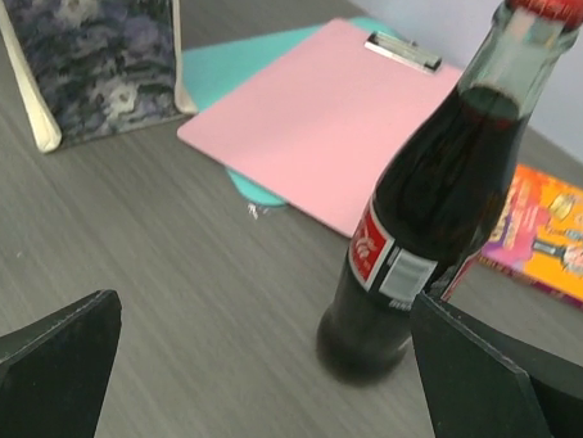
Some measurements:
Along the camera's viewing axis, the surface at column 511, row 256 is 44.3 cm out.
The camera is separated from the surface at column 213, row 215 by 44.6 cm.
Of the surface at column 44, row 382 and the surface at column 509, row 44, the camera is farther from the surface at column 509, row 44.
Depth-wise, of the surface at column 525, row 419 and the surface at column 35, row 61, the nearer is the surface at column 525, row 419.
